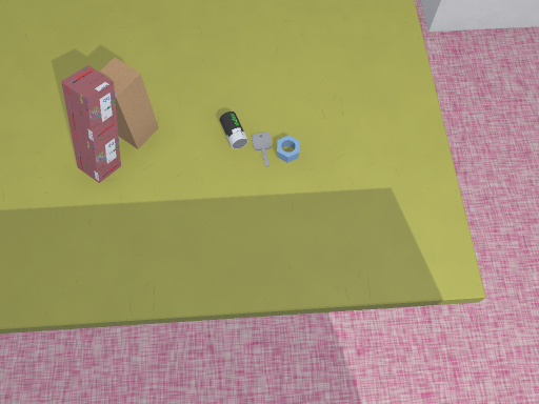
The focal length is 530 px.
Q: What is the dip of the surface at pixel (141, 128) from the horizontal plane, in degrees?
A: 90
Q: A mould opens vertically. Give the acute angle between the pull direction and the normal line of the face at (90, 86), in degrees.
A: 15
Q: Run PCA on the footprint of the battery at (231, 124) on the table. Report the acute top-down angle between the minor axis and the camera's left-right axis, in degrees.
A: 24
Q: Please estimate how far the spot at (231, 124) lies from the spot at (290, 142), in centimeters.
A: 9
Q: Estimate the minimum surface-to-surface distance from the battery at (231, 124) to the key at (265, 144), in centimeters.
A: 1
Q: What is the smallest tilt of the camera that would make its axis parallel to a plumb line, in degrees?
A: 25
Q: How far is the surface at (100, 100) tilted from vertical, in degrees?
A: 0
